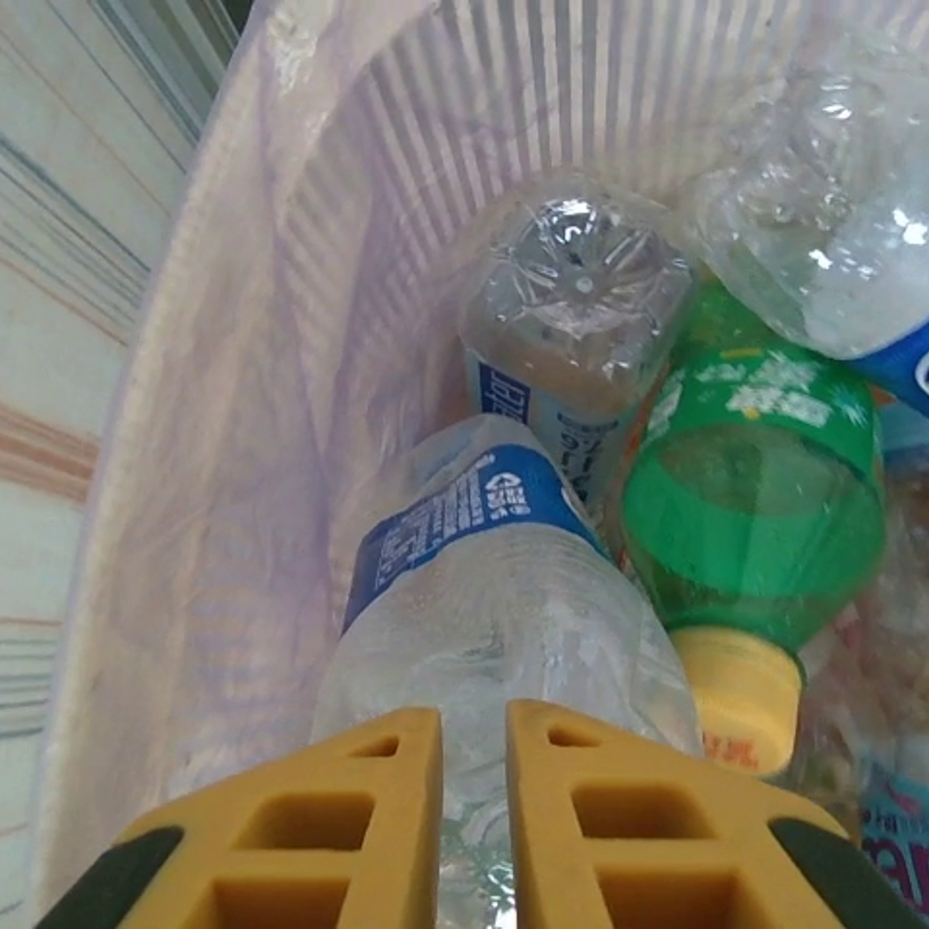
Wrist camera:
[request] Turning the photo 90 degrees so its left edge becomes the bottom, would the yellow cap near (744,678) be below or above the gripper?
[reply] above
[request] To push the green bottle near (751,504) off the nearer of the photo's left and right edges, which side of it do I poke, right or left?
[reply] left
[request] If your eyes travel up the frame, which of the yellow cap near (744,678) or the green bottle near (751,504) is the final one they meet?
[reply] the green bottle
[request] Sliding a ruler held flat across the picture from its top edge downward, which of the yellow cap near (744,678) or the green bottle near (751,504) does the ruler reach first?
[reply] the green bottle
